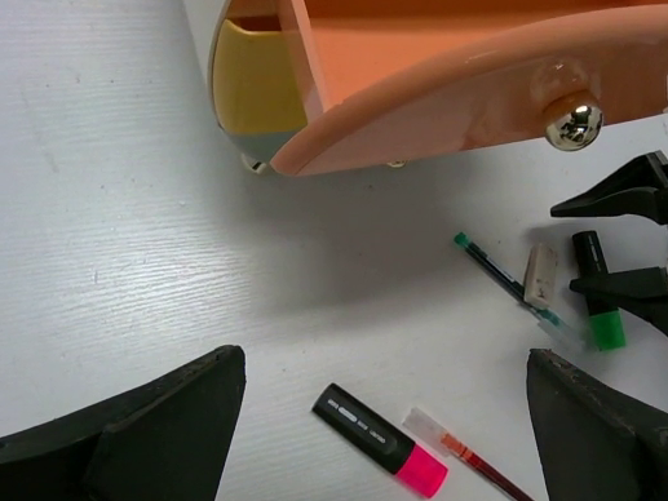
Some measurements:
### Does the pink highlighter at pixel (x=357, y=422) lie closer than 9 cm to the tips of the claw? Format: JSON
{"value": false}

### For the next grasp on the green highlighter at pixel (x=605, y=316), shift left or shift right? Format: JSON
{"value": "right"}

### Project the fingertip-to-green highlighter at pixel (x=605, y=316) vector onto the approach axis: how long is it, in centimetres? Format: JSON
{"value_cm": 18.2}

